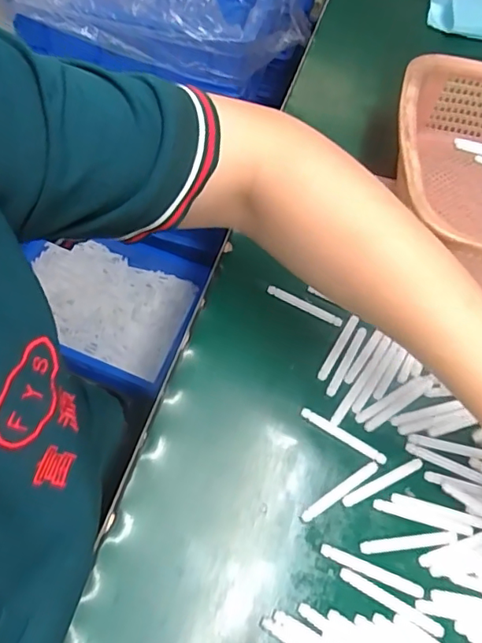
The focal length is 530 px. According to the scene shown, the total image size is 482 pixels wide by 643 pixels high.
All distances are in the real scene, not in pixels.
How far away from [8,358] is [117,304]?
920 mm

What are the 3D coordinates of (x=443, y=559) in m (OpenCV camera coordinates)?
(0.114, 0.134, 0.333)

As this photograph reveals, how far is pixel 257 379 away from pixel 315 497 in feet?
0.264

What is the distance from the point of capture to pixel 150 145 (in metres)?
0.235

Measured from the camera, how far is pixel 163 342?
3.646 ft

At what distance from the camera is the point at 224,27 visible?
2.272 ft

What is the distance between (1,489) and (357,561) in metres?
0.205

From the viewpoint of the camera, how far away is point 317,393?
1.214 feet

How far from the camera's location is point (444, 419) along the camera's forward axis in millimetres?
369

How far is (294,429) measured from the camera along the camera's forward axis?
0.358 meters

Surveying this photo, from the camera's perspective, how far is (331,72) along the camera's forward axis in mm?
668

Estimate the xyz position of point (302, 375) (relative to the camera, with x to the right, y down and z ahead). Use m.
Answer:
(0.040, 0.035, 0.374)

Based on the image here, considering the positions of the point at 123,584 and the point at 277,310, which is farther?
the point at 277,310

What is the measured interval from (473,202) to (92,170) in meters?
0.359

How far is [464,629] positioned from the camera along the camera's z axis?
318 millimetres

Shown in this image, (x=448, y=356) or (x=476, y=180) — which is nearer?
(x=448, y=356)

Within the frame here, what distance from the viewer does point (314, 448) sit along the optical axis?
13.93 inches

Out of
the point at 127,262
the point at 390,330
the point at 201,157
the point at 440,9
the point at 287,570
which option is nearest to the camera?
the point at 201,157

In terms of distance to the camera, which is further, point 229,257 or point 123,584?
point 229,257

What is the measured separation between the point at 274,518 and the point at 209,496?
4.1 centimetres

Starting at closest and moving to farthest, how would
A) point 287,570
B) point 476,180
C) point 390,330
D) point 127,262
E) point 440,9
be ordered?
point 390,330, point 287,570, point 476,180, point 440,9, point 127,262

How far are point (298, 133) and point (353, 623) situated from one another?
0.872 ft

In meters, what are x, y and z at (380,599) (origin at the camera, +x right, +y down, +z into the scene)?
(0.075, 0.151, 0.320)
